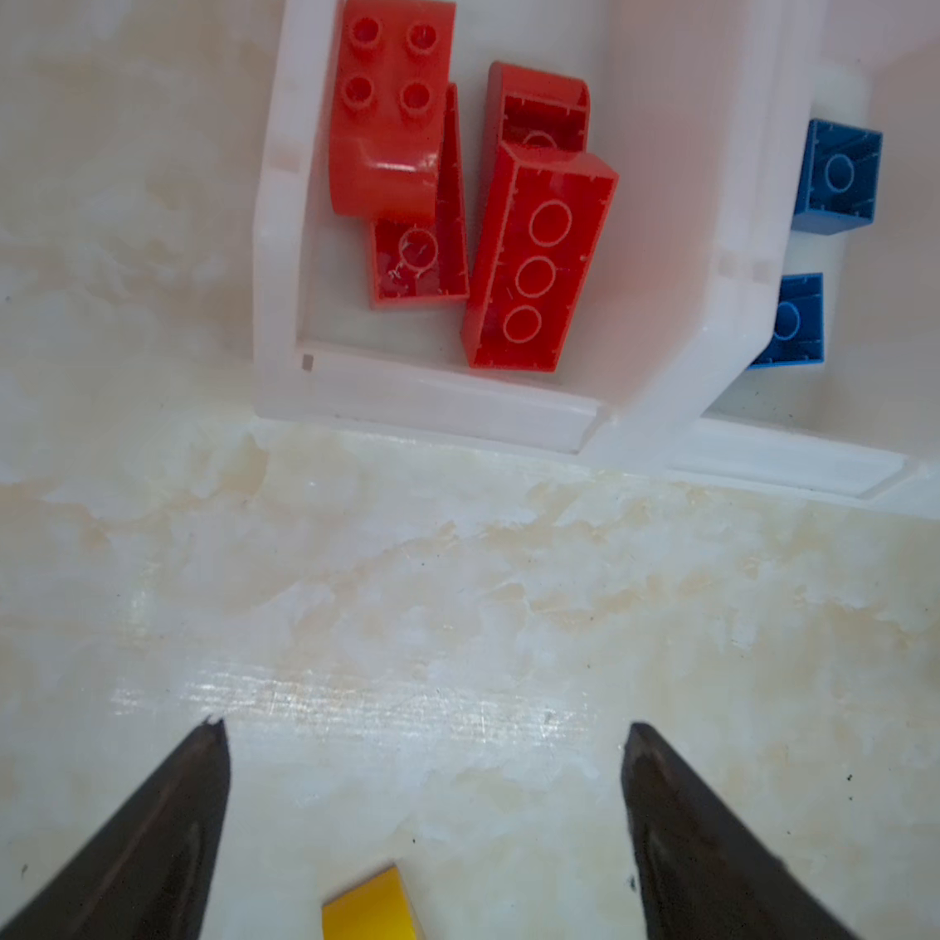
To line the red sloped plastic brick @ [395, 46] up vertically with the blue brick @ [837, 191] in the picture, must the red sloped plastic brick @ [395, 46] slide to the left?
No

Would the blue brick @ [837, 191] have to shift left in the image to move horizontally toward the red sloped plastic brick @ [395, 46]?
Yes

A caption banner slides in from one edge of the photo. From which edge, top or bottom, must it come to cover the blue brick @ [837, 191] before the red sloped plastic brick @ [395, 46]?
Bottom

